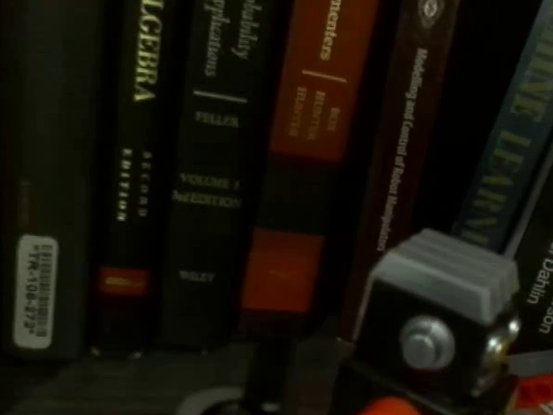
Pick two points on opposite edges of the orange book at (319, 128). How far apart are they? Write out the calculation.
Physical size ≈ 2.9 cm
Edge pixels: (274, 118), (348, 135)
Size in the image = √((348 − 274)² + (135 − 118)²) = 76 px
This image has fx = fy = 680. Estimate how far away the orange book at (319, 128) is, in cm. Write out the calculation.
Distance from the camera = focal length × physical size ÷ size in the image = 680 × 2.9 ÷ 76 = 25.9 cm
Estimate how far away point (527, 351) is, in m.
0.288
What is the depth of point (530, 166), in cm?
25.8
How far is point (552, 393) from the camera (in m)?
0.239
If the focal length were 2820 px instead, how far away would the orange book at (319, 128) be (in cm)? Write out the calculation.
Distance from the camera = focal length × physical size ÷ size in the image = 2820 × 2.9 ÷ 76 = 107.6 cm
